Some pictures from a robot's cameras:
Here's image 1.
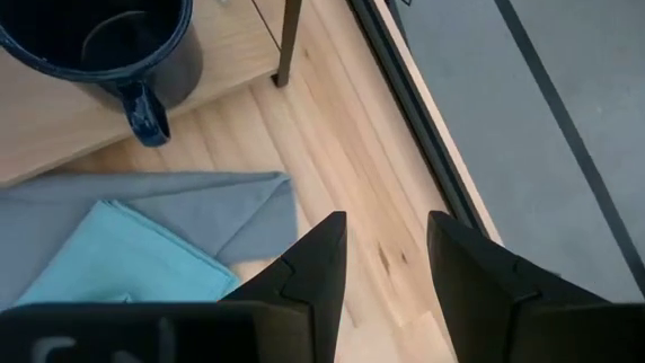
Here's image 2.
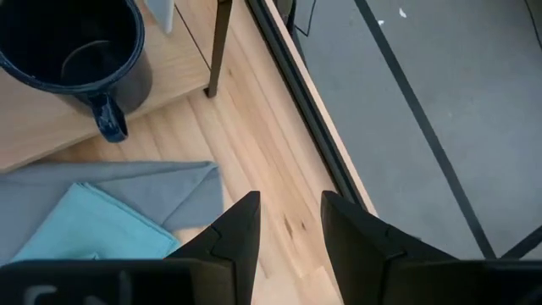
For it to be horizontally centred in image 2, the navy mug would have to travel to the right.
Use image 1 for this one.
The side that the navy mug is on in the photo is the left.
